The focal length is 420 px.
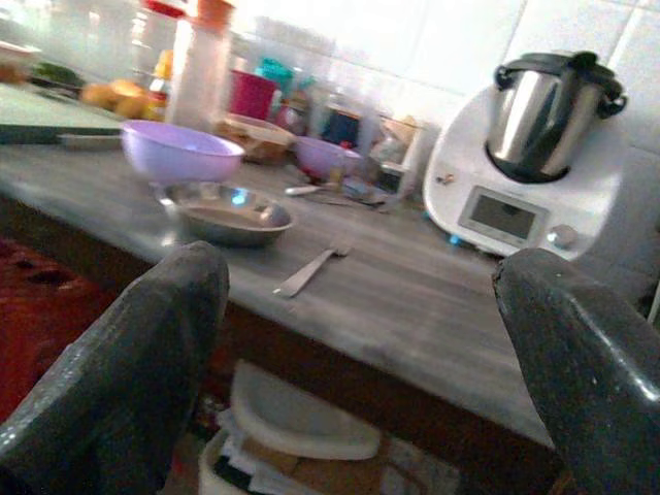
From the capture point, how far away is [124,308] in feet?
0.219

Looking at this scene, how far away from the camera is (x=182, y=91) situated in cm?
68.2

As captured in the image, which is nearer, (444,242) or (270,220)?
(270,220)

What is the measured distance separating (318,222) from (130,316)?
50.0cm

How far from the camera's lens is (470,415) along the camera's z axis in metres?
0.305

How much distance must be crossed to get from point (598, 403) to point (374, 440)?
2.706ft

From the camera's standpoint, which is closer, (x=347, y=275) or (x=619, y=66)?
(x=347, y=275)

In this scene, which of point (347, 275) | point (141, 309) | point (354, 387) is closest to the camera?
point (141, 309)

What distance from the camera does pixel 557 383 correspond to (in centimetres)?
7.4

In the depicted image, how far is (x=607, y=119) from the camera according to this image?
0.675 metres

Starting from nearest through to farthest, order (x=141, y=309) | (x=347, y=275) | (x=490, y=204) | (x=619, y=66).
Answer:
1. (x=141, y=309)
2. (x=347, y=275)
3. (x=490, y=204)
4. (x=619, y=66)

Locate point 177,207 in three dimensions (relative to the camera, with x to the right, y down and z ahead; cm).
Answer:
(-14.3, -3.2, 39.3)

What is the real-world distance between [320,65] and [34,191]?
0.739 metres

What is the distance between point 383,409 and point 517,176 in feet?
1.694

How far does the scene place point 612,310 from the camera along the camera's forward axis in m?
0.068

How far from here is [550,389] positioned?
0.251ft

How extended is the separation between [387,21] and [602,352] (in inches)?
39.21

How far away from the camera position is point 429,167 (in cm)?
73.0

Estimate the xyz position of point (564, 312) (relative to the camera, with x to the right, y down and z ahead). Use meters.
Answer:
(0.041, 0.012, 0.072)

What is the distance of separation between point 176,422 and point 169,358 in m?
0.013

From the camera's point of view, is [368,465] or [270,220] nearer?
[270,220]

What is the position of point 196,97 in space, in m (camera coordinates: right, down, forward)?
(-0.222, -0.242, 0.694)

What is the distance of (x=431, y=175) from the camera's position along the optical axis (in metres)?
0.716
